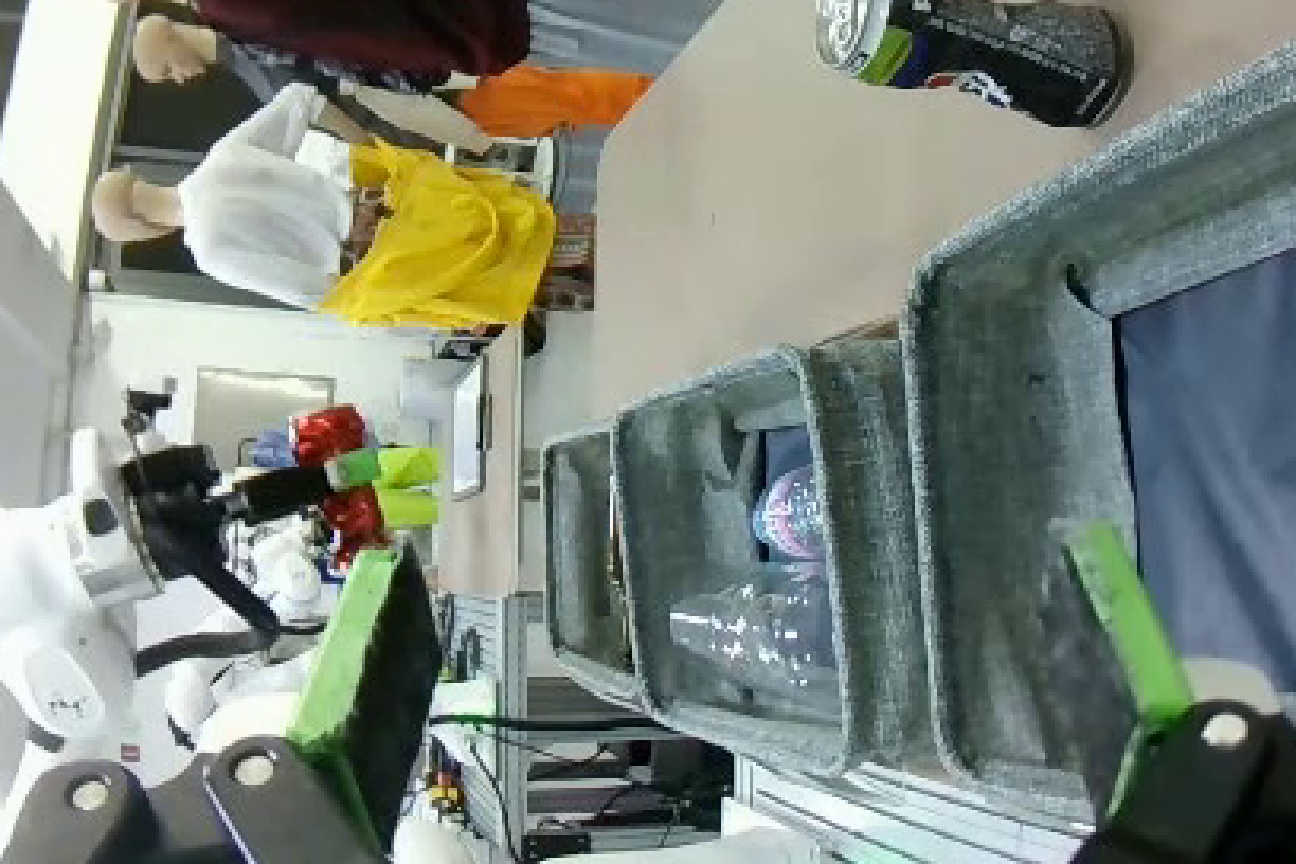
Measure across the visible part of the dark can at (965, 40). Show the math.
Actual span: about 14.1 cm
Edges: (817, 0), (1126, 85)
Span in the image = sqrt((1126 - 817)^2 + (85 - 0)^2) = 320 px
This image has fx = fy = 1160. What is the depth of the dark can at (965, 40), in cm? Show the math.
Distance = focal length * actual span / span in the image = 1160 * 14.1 / 320 = 51.1 cm
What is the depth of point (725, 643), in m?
0.685
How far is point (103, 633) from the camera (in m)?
0.704
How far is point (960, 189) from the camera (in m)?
0.614
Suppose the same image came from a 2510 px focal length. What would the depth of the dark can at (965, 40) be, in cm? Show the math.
Distance = focal length * actual span / span in the image = 2510 * 14.1 / 320 = 110.6 cm
